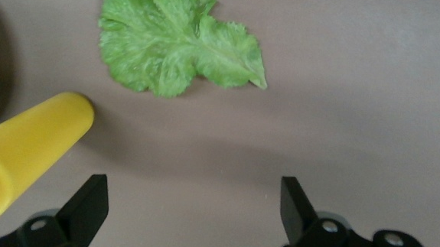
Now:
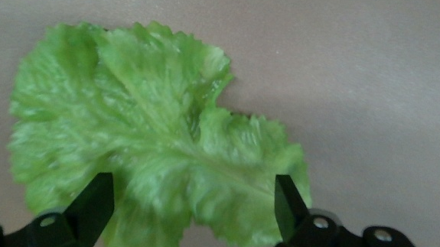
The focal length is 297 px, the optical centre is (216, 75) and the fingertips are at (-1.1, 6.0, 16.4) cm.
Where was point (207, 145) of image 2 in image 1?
[204, 38]
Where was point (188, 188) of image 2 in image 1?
[195, 60]
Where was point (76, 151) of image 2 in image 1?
[135, 44]
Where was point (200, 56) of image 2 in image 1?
out of view
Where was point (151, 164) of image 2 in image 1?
[174, 49]
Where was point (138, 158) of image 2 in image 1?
[167, 47]
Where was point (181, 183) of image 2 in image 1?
[191, 57]
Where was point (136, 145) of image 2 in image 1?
[166, 41]
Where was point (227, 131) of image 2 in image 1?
[215, 30]
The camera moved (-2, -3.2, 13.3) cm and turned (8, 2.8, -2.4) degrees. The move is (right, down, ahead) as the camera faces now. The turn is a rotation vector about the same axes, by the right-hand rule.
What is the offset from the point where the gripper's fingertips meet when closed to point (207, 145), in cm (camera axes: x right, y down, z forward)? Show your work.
Same point in image 1: (204, 38)
Lens distortion: small
Without the rotation = (204, 38) rotated by (-8, -2.8, 2.4) degrees = (190, 79)
Shift in y = 79 - 145 = -66 px
Pixels from centre = 79 - 75 = 4 px
Depth = (focal length * move down - pixels from centre * move ahead) / shift = (297 * (-3.2) - 4 * 13.3) / (-66) = (-950.4 - 53.2) / (-66) = -1003.6 / (-66) = 15.2 cm
Right of the camera = (x - centre x) * depth / focal length = (207 - 216) * 15.2 / 297 = -0.5 cm
Down from the camera = (y - centre y) * depth / focal length = (145 - 75) * 15.2 / 297 = 3.6 cm
From the fingertips = (right, down, depth) - fingertips = (-0.5, 3.6, 15.2) - (-1.1, 6.0, 16.4) = (0.6, -2.4, -1.2) cm
Would closing now pinch that exact spot? no
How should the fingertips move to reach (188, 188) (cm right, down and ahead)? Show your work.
Same point in image 1: (195, 60)
Lens distortion: small
Without the rotation = (195, 60) rotated by (-8, -2.8, 2.4) degrees = (180, 100)
Shift in y = 100 - 188 = -88 px
Pixels from centre = 100 - 75 = 25 px
Depth = (focal length * move down - pixels from centre * move ahead) / shift = (297 * (-3.2) - 25 * 13.3) / (-88) = (-950.4 - 332.5) / (-88) = -1282.9 / (-88) = 14.6 cm
Right of the camera = (x - centre x) * depth / focal length = (188 - 216) * 14.6 / 297 = -1.4 cm
Down from the camera = (y - centre y) * depth / focal length = (188 - 75) * 14.6 / 297 = 5.6 cm
From the fingertips = (right, down, depth) - fingertips = (-1.4, 5.6, 14.6) - (-1.1, 6.0, 16.4) = (-0.3, -0.4, -1.8) cm
Would closing now pinch that exact spot? yes
